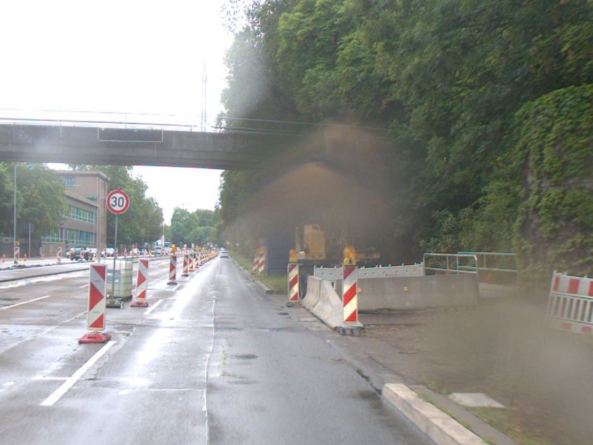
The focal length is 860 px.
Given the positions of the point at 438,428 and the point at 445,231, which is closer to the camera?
the point at 438,428

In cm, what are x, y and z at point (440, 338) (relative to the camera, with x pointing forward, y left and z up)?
(1512, -249, -192)

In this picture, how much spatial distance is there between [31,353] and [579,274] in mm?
9253

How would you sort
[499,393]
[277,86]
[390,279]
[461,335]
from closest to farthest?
[499,393], [461,335], [390,279], [277,86]

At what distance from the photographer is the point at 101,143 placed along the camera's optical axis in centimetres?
3265

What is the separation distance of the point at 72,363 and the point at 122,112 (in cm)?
2283

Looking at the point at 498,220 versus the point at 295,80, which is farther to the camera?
the point at 295,80

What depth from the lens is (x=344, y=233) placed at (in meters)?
27.5

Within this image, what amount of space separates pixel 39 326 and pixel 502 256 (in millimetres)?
13142

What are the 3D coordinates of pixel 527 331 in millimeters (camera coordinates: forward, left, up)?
(15565, -4079, -1834)

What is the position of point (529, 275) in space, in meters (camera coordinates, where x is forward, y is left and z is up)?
(16.79, -4.43, -0.96)

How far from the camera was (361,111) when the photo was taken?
38.6 m

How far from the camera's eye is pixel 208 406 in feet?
27.1

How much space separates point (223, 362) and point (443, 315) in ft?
30.1

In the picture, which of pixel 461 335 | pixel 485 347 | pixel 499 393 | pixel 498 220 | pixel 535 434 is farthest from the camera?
pixel 498 220

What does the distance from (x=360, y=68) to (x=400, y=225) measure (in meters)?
9.73

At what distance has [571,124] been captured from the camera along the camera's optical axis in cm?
1505

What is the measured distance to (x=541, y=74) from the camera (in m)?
19.5

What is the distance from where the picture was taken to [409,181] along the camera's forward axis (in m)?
32.3

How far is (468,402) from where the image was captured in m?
8.51

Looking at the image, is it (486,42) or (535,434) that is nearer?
(535,434)

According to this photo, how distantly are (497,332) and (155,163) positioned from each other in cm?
2219

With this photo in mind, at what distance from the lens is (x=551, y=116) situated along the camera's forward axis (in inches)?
629
